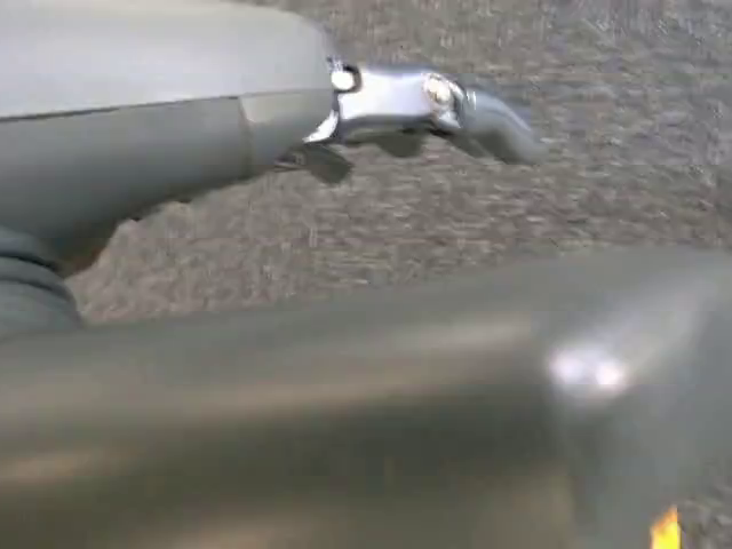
I want to know how far the point at [674, 98] is from the camera. [centimetres] -> 65.8
Is the distance from the camera to the point at [370, 214] smaller than the distance from the camera to the point at [177, 267]? -> Yes
What distance is the point at [130, 292] from the camera at? [centimetres] -> 101.1
How far do you reckon the point at [352, 191] is from the point at [370, 214]? [centimetres] -> 5.0
